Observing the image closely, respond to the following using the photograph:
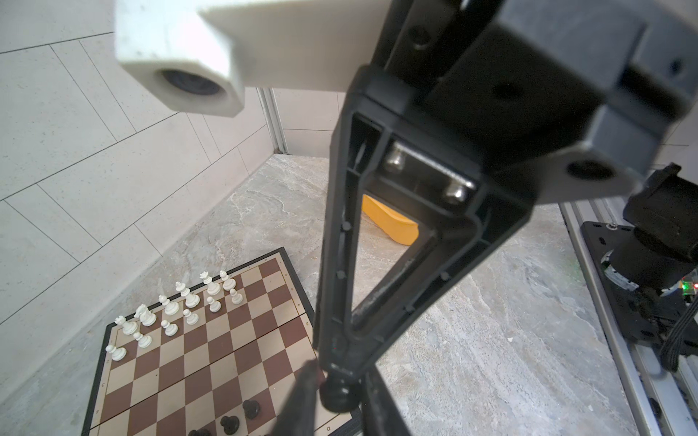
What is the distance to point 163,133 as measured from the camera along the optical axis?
495mm

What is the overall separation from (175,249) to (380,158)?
1.840 feet

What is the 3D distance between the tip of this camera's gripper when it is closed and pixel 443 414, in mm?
247

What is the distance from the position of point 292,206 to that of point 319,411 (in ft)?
1.280

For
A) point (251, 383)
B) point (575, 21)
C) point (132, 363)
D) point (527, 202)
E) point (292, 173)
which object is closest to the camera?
point (575, 21)

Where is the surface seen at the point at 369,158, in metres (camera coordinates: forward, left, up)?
(0.074, -0.010, 0.021)

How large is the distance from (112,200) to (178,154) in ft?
0.497

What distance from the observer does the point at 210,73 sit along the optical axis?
0.251 ft

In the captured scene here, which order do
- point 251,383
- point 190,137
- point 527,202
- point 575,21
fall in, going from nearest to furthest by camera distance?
point 575,21 → point 527,202 → point 251,383 → point 190,137

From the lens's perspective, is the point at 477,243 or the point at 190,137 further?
the point at 190,137

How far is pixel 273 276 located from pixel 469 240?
368 millimetres

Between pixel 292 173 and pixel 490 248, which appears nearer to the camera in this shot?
pixel 490 248

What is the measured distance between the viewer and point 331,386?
0.283 feet

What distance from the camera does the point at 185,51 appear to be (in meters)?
0.071

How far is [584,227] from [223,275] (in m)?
0.589

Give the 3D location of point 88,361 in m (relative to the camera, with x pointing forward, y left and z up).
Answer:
(0.358, 0.367, -0.178)

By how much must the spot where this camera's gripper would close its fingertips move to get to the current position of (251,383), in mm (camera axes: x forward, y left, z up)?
(200, 103, -120)

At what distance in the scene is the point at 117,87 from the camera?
0.418m

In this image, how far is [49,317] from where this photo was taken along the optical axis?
38.0 cm

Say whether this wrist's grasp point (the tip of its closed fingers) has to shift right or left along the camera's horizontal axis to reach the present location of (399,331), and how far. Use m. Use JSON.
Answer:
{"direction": "right", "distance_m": 0.022}

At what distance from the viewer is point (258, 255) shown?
468mm

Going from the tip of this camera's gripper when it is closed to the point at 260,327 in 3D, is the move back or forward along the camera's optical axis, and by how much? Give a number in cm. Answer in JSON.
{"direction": "forward", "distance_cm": 24.9}

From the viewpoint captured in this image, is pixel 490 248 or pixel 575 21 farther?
pixel 490 248

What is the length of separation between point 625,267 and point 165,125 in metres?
0.795

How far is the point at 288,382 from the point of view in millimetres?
290

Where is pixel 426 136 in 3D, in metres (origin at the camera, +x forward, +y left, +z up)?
(0.069, -0.025, 0.025)

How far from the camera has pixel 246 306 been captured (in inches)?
14.65
